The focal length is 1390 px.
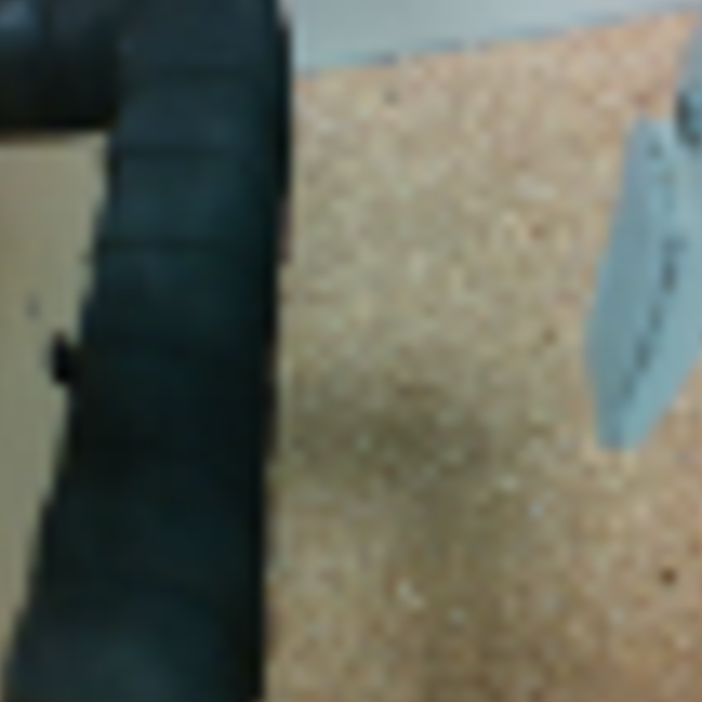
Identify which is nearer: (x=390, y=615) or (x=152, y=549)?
(x=152, y=549)

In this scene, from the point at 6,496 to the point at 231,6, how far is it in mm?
112

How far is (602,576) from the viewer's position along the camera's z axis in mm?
321

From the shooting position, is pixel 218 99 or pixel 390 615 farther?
pixel 390 615

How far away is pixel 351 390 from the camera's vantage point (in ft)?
1.218

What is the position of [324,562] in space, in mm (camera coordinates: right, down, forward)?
(-6, 52, 339)

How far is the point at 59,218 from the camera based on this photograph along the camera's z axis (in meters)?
0.319

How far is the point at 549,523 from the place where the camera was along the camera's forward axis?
33.3 centimetres

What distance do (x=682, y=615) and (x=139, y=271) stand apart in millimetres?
172

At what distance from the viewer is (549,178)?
0.404 m

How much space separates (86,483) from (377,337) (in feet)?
0.704

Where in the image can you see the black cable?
[165,403]

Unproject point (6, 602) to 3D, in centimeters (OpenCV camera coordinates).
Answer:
(-6.8, 5.0, 27.3)

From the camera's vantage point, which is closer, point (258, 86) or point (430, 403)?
point (258, 86)

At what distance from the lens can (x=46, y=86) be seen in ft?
0.776

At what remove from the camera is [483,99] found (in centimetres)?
43.2

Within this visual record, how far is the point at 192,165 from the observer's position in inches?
8.10
